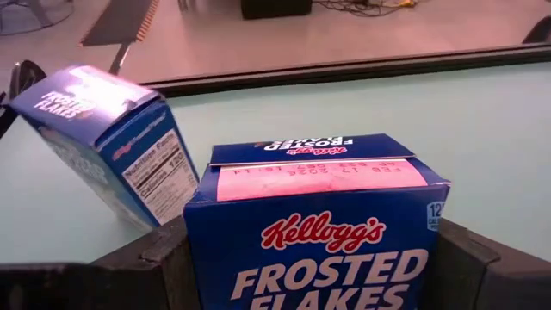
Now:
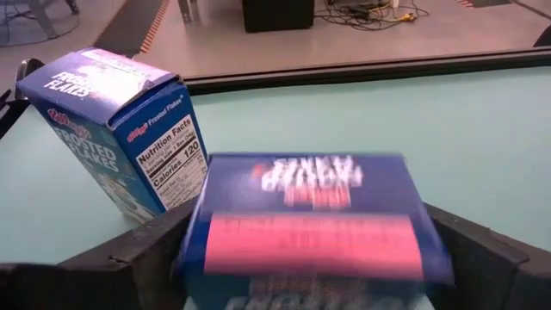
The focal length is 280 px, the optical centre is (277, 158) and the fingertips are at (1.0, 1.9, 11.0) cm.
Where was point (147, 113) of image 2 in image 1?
[131, 132]
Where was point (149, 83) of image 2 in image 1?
[132, 104]
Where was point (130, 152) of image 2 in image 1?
[116, 169]
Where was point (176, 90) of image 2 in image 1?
[157, 109]
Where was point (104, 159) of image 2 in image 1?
[94, 173]
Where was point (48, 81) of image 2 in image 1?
[38, 101]
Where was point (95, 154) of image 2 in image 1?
[85, 168]
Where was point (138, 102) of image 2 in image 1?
[121, 122]
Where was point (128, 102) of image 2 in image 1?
[112, 124]
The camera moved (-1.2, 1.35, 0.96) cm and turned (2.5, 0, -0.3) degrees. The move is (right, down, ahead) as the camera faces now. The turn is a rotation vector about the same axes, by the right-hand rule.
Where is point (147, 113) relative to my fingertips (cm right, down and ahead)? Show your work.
Same point in image 1: (131, 132)
Lens distortion: small
Corrected for the turn = (131, 132) rotated by (-2.5, 0, 0.3) degrees = (132, 144)
Disparity in y = 144 - 113 = 31 px
Pixels from centre = 144 - 158 = -14 px
Depth = (focal length × move down - pixels from centre × move ahead) / disparity = (280 × 1.35 - (-14) × 0.96) / 31 = (378 - (-13.44)) / 31 = 391.44 / 31 = 12.6 cm
Right of the camera = (x - centre x) × depth / focal length = (147 - 277) × 12.6 / 280 = -5.8 cm
Down from the camera = (y - centre y) × depth / focal length = (113 - 158) × 12.6 / 280 = -2.0 cm
Offset = (right, down, depth) - fingertips = (-5.8, -2.0, 12.6) - (1.0, 1.9, 11.0) = (-6.8, -3.9, 1.6) cm
Between the fingers? no
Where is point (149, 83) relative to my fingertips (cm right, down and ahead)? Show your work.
Same point in image 1: (132, 104)
Lens distortion: small
Corrected for the turn = (132, 104) rotated by (-2.5, 0, 0.3) degrees = (133, 116)
Disparity in y = 116 - 83 = 33 px
Pixels from centre = 116 - 158 = -42 px
Depth = (focal length × move down - pixels from centre × move ahead) / disparity = (280 × 1.35 - (-42) × 0.96) / 33 = (378 - (-40.32)) / 33 = 418.32 / 33 = 12.7 cm
Right of the camera = (x - centre x) × depth / focal length = (149 - 277) × 12.7 / 280 = -5.8 cm
Down from the camera = (y - centre y) × depth / focal length = (83 - 158) × 12.7 / 280 = -3.4 cm
Offset = (right, down, depth) - fingertips = (-5.8, -3.4, 12.7) - (1.0, 1.9, 11.0) = (-6.8, -5.3, 1.7) cm
Between the fingers? no
